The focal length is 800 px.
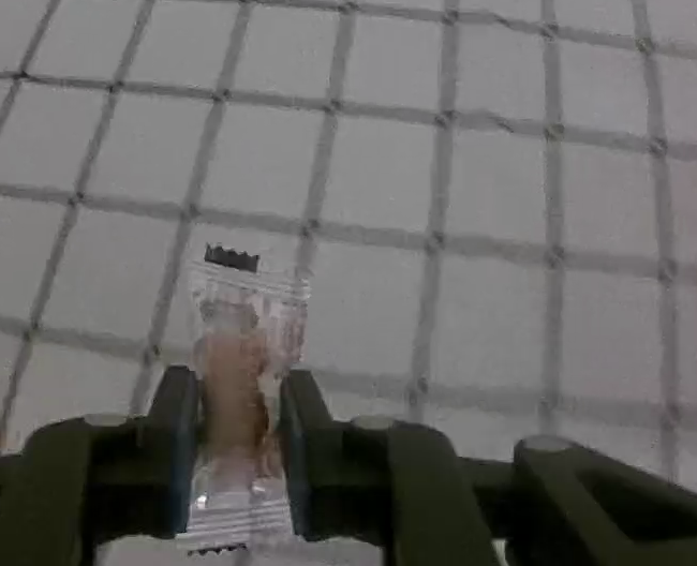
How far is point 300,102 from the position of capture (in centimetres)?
26.2

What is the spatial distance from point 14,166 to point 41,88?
3.4 cm

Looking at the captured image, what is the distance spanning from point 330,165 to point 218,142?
38 millimetres

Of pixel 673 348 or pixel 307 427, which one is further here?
pixel 673 348

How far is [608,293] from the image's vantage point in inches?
9.20

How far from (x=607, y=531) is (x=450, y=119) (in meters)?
0.203

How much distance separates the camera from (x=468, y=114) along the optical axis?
0.261 m

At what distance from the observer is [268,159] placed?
25.2cm

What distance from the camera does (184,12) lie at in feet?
0.917

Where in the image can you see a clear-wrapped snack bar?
(247, 383)

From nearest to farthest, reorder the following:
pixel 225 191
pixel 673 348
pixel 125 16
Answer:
pixel 673 348 → pixel 225 191 → pixel 125 16

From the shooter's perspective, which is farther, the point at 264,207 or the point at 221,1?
the point at 221,1

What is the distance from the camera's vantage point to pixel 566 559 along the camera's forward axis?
75 mm

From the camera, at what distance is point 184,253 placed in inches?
9.34

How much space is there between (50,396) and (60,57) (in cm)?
12.9

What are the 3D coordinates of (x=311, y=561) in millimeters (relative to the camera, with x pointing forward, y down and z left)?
(200, 73, 8)

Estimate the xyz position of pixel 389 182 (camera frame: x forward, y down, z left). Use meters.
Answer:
(0.249, -0.031, -0.013)

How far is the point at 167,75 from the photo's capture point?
0.875ft
